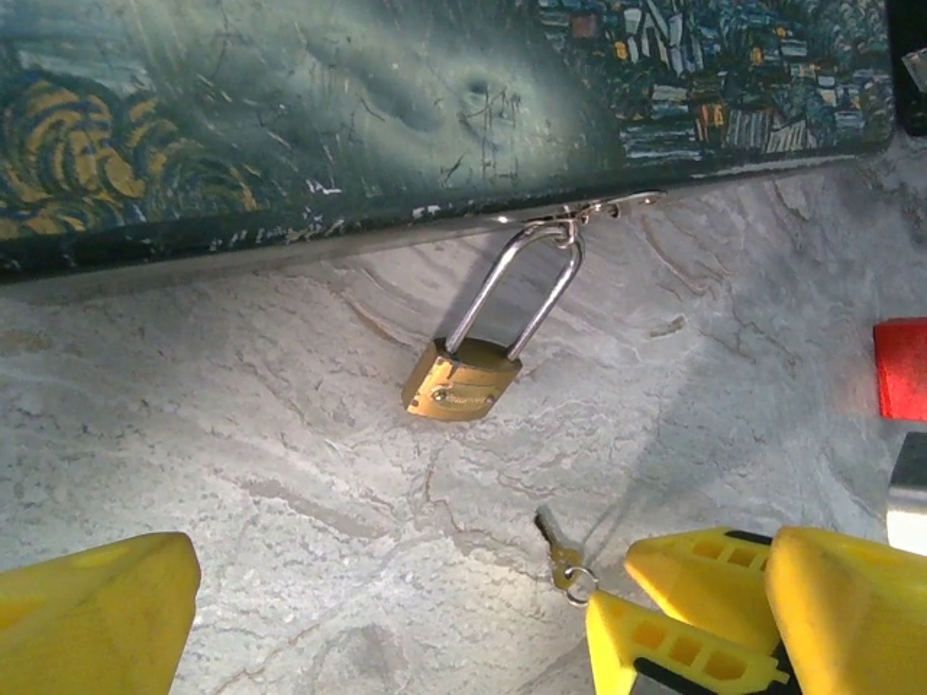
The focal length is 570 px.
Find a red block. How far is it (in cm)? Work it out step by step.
Location: (900, 336)
Opposite edges: (900, 319), (900, 419)
Size in pixels = 419 - 319 = 100 px
True size: about 6.3 cm
Distance from the camera = focal length * true size / size in pixels = 570 * 6.3 / 100 = 35.9 cm
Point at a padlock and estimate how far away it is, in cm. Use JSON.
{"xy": [461, 375], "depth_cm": 16.5}
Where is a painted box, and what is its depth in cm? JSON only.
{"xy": [178, 129], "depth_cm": 7.0}
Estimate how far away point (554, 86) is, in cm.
10.3
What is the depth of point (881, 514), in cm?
36.3
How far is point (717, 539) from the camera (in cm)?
21.1
